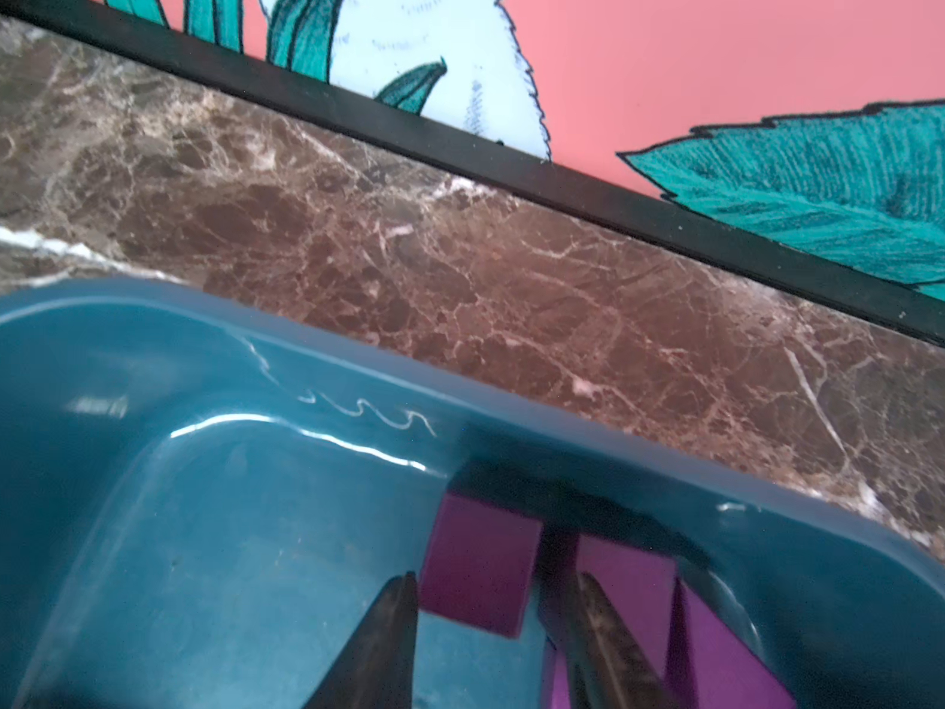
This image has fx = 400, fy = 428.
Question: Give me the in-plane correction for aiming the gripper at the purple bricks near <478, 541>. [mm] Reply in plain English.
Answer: 2 millimetres to the left and 1 millimetre up in the end effector's frame.

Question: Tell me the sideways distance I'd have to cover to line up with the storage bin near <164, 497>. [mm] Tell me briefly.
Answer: Close to 104 millimetres to the left.

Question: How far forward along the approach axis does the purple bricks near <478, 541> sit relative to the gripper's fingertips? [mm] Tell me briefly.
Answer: 15 millimetres or so.

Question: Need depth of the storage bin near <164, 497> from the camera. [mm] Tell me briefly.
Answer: Somewhere near 129 millimetres.

